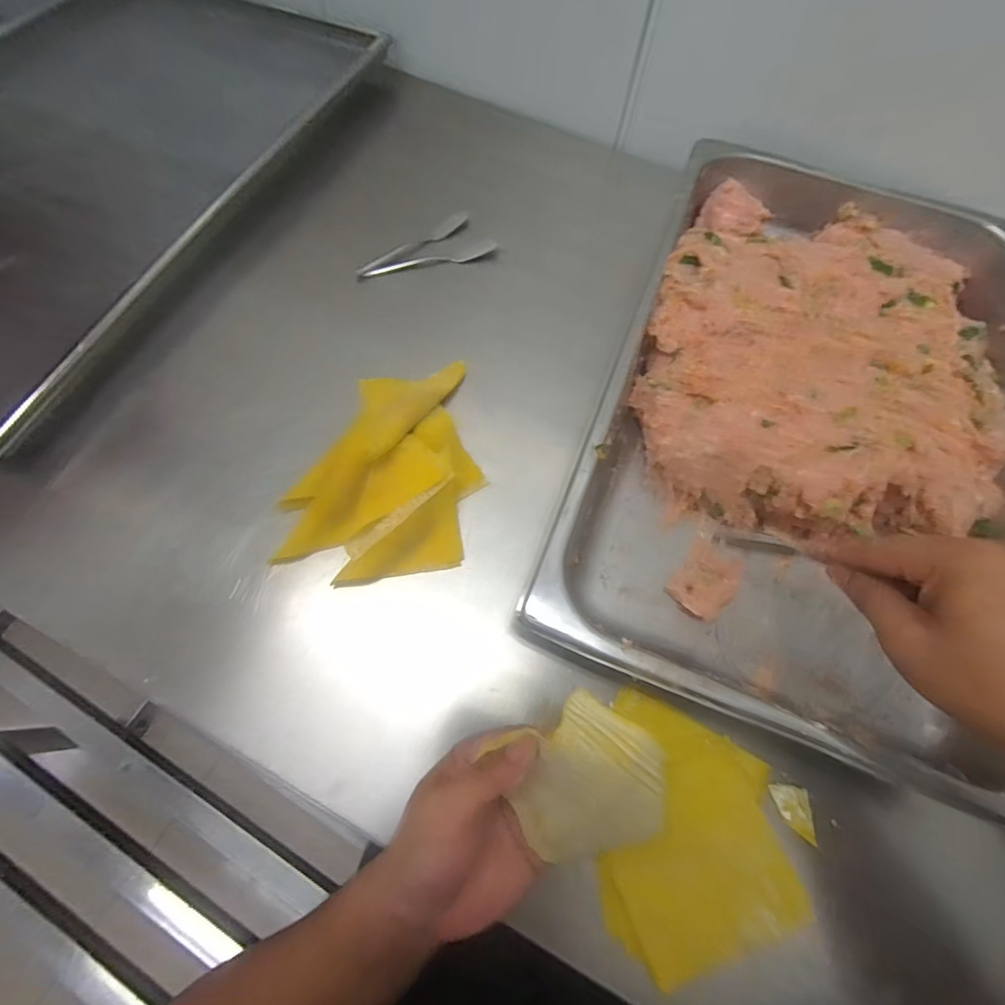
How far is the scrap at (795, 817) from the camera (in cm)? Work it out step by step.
Edge pixels: (782, 783), (814, 847)
Real span: about 4.6 cm
Span in the image = sqrt((814 - 782)^2 + (847 - 783)^2) = 72 px
Focal length: about 480 px
Distance from the camera = focal length * real span / span in the image = 480 * 4.6 / 72 = 30.7 cm
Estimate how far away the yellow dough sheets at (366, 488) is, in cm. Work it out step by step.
Edge pixels: (371, 378), (371, 583)
Real span: about 16.0 cm
Span in the image = 583 - 378 = 205 px
Distance from the camera = focal length * real span / span in the image = 480 * 16.0 / 205 = 37.5 cm
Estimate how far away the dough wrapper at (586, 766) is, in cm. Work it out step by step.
Edge pixels: (580, 688), (580, 860)
Real span: about 8.8 cm
Span in the image = 860 - 688 = 172 px
Distance from the camera = focal length * real span / span in the image = 480 * 8.8 / 172 = 24.6 cm
